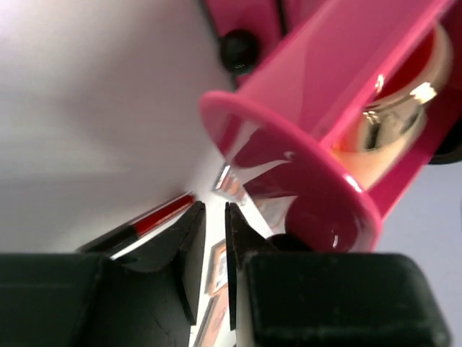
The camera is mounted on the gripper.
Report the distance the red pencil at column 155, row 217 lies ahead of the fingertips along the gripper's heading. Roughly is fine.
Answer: 3 cm more.
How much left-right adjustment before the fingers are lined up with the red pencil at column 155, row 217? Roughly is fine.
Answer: 5 cm to the left to line up with the red pencil at column 155, row 217.
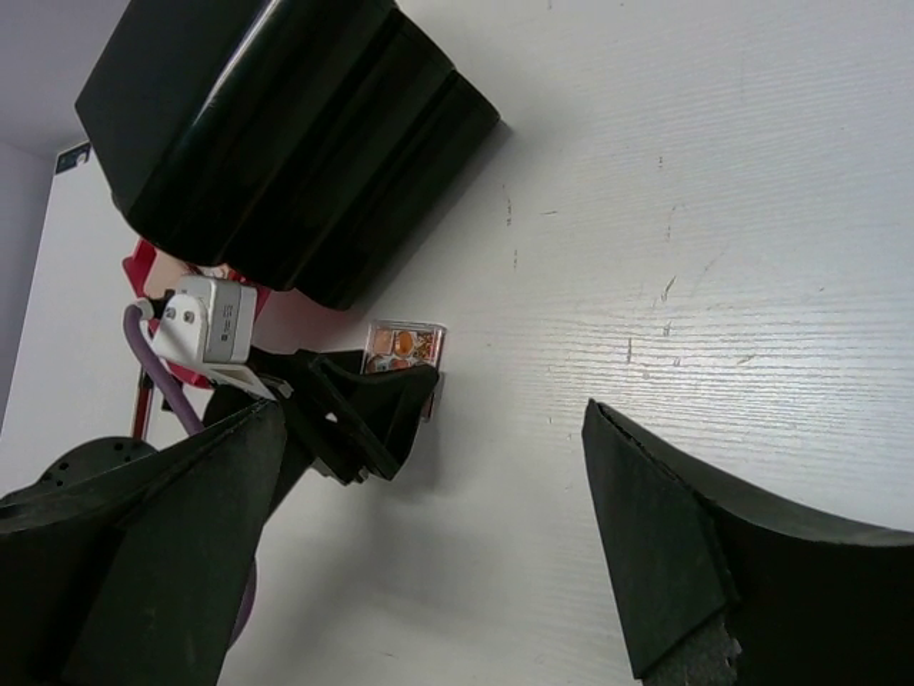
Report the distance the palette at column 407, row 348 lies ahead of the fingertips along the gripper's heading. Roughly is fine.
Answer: 19 cm more.
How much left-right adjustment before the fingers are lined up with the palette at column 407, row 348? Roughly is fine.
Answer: 3 cm to the left to line up with the palette at column 407, row 348.
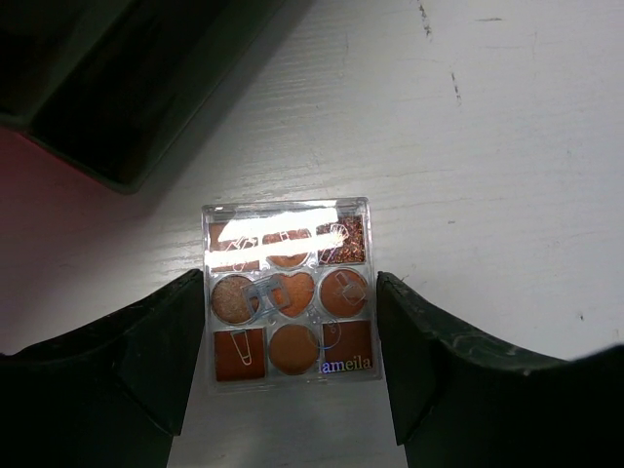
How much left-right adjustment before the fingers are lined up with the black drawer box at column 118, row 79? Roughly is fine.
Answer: 4 cm to the left to line up with the black drawer box at column 118, row 79.
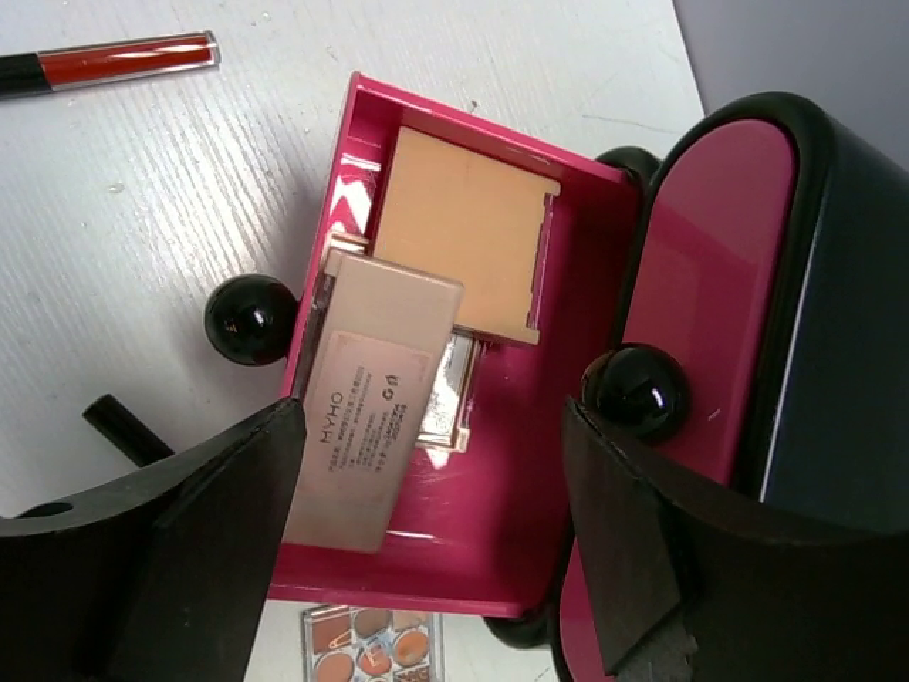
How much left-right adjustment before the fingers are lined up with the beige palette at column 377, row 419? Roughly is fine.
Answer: 2 cm to the left to line up with the beige palette at column 377, row 419.
